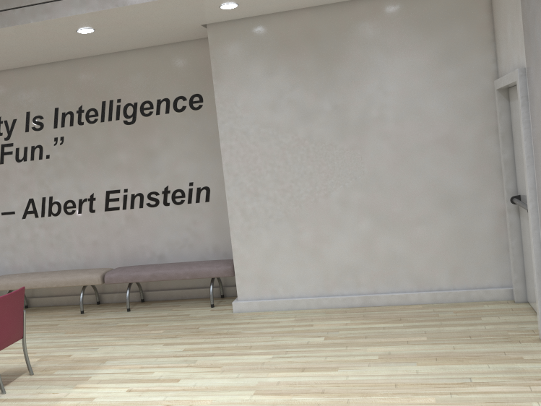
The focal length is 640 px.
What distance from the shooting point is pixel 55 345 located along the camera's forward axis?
7.20 meters

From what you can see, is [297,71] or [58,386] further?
[297,71]

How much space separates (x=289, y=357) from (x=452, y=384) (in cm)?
156

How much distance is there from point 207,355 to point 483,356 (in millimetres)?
2539

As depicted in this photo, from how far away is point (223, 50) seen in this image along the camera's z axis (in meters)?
7.59

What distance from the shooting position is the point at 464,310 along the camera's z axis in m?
7.01

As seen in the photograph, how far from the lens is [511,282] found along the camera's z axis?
7.26m

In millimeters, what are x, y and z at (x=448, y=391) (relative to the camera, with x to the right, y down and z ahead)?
(1327, 1413, 4925)

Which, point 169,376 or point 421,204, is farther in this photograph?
point 421,204

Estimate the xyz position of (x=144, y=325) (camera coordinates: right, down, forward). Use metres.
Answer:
(-1.52, 1.47, 7.69)

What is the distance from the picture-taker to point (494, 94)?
23.2ft

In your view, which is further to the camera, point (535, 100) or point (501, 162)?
point (501, 162)

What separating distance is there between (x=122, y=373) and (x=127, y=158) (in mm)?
3657

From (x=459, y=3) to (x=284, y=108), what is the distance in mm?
2220

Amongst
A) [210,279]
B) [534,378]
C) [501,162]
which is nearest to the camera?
[534,378]

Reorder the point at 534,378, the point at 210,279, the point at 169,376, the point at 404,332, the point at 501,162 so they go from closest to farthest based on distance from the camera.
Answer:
the point at 534,378 < the point at 169,376 < the point at 404,332 < the point at 501,162 < the point at 210,279

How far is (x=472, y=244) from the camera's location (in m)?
7.29

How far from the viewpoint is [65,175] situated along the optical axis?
29.8ft

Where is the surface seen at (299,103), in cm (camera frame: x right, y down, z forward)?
(34, -116, 749)

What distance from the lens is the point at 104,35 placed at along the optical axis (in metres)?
7.48

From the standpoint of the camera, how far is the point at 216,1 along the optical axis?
6.47 meters

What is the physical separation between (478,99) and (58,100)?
18.5ft

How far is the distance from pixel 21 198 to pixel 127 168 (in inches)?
69.1
